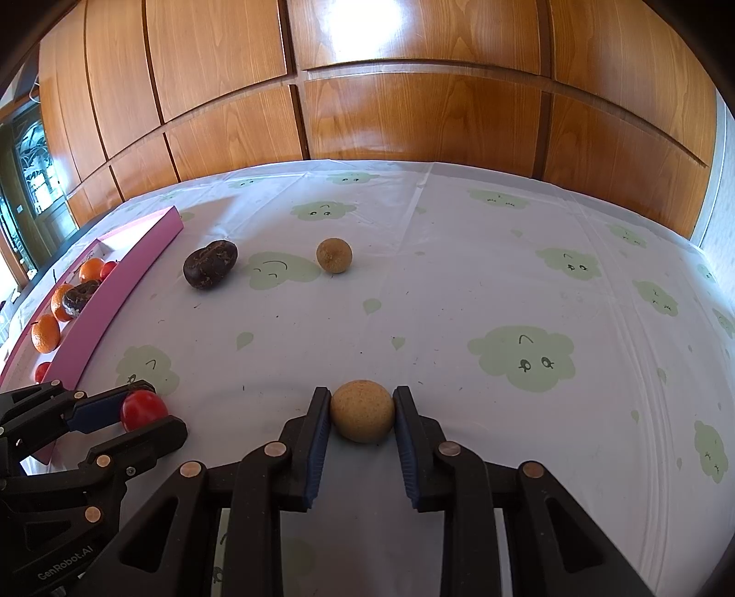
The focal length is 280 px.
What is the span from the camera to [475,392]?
121 millimetres

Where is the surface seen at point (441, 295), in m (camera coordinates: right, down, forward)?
(0.049, -0.015, 0.168)

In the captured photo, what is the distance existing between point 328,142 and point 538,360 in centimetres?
44.3

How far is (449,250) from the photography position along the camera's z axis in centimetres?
19.9

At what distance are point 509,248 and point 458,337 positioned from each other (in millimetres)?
110

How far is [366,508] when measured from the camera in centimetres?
9.0

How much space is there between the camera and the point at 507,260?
0.19 m

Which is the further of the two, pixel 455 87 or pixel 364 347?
pixel 455 87

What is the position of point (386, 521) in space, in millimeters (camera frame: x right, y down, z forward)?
(9, 75, 85)

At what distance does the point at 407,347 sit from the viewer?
143mm

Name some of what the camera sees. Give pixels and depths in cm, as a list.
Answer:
- tan round fruit (362, 411): 10.2 cm
- wooden panelled wall (414, 120): 33.5 cm

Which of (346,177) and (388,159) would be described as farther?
(388,159)

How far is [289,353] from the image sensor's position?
145 mm

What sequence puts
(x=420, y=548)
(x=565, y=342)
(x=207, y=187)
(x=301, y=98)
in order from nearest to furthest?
1. (x=420, y=548)
2. (x=565, y=342)
3. (x=301, y=98)
4. (x=207, y=187)

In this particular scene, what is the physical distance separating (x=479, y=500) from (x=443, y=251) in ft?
0.57

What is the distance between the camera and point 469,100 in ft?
0.94

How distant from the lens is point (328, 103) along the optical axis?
0.35m

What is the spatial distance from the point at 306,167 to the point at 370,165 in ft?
0.32
